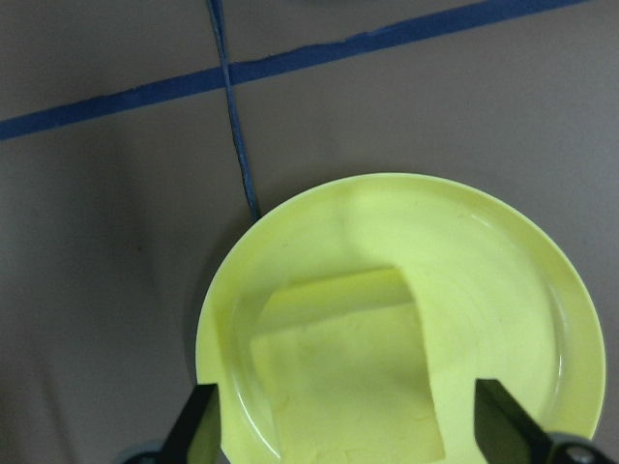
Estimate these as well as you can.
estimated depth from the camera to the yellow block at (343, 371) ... 17.6 cm
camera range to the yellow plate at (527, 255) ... 20.5 cm
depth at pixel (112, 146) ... 23.5 cm
